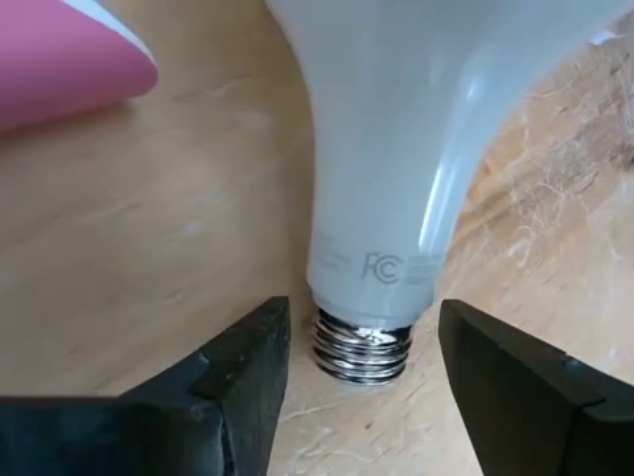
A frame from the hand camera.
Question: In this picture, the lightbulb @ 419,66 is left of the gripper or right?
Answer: right

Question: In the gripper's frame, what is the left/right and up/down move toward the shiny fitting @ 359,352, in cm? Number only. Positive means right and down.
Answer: [+0.1, +0.4]

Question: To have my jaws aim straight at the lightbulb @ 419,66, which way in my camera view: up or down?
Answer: up

